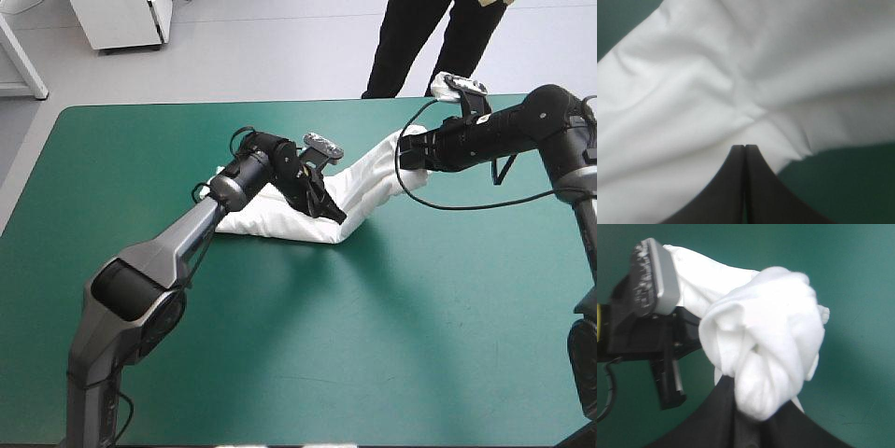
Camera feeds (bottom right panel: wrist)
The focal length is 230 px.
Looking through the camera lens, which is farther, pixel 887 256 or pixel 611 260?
pixel 611 260

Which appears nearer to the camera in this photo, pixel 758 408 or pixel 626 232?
pixel 758 408

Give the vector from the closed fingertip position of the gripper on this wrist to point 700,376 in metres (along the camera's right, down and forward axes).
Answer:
(-0.079, 0.057, 0.279)

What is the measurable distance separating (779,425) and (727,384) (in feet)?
0.11

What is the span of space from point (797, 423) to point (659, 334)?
0.619ft

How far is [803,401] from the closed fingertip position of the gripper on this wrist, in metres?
0.22

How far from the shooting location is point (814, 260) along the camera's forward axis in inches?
13.55

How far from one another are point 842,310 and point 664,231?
426 millimetres

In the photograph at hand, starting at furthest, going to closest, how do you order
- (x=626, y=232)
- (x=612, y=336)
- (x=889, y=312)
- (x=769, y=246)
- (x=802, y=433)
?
(x=626, y=232) > (x=769, y=246) > (x=889, y=312) > (x=612, y=336) > (x=802, y=433)

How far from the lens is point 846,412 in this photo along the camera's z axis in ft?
0.94

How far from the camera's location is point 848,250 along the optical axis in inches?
12.74

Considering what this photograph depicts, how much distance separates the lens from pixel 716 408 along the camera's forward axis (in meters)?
0.08

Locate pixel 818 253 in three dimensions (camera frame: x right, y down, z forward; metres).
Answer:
(0.109, -0.106, 0.344)

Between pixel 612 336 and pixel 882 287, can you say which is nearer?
pixel 612 336

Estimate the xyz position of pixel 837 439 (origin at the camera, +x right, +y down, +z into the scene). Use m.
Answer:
(0.025, 0.031, 0.064)

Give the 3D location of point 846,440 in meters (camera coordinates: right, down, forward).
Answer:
(0.122, 0.139, 0.280)

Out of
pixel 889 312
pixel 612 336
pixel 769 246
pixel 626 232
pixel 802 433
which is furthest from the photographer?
pixel 626 232

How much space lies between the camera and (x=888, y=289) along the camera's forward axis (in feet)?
0.95

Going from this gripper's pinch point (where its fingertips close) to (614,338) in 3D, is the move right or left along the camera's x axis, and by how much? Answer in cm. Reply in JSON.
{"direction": "left", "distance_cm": 12.2}

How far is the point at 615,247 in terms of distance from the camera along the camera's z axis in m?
0.61

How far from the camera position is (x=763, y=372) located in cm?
8.9

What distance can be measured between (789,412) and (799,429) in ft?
0.04

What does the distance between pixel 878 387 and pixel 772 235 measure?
276 millimetres

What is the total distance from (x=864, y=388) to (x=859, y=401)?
1.7 cm

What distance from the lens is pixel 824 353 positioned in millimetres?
312

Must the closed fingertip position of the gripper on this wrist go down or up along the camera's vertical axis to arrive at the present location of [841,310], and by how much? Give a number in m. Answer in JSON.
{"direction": "up", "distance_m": 0.053}

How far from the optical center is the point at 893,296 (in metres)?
0.29
